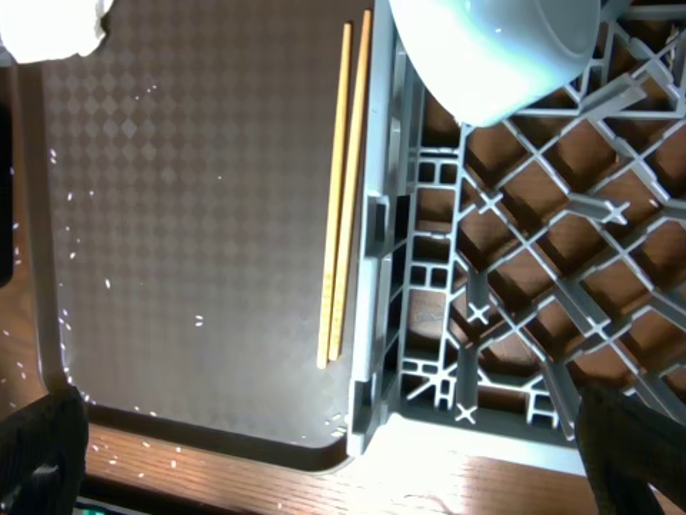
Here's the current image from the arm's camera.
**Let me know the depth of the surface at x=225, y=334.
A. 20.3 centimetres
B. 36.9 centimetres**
B. 36.9 centimetres

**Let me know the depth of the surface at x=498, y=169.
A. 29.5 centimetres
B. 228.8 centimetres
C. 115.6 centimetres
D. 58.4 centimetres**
A. 29.5 centimetres

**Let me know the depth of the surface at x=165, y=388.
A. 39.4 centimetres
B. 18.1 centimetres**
A. 39.4 centimetres

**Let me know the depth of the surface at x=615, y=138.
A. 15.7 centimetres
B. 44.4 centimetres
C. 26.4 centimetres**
C. 26.4 centimetres

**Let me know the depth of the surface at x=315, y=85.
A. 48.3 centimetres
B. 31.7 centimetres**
B. 31.7 centimetres

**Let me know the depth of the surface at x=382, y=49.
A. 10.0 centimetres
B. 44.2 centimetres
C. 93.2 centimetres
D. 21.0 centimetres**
D. 21.0 centimetres

